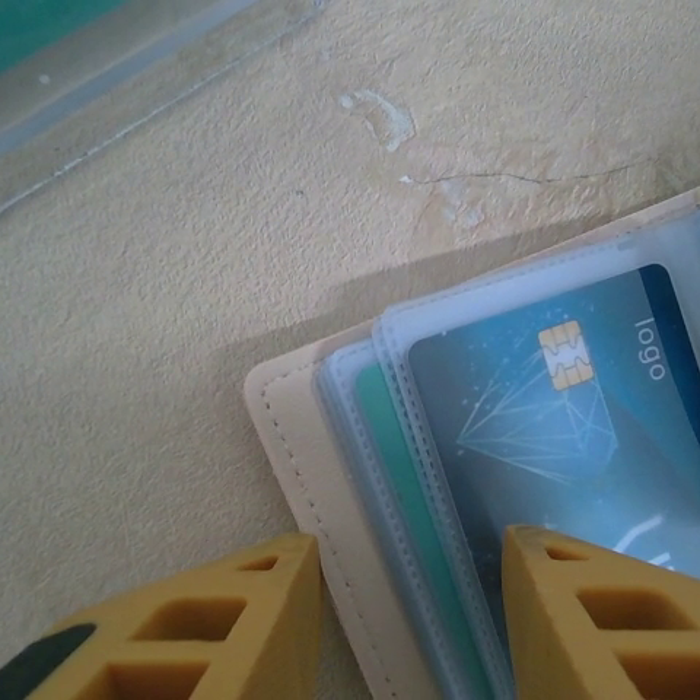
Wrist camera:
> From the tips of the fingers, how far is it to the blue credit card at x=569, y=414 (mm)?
37
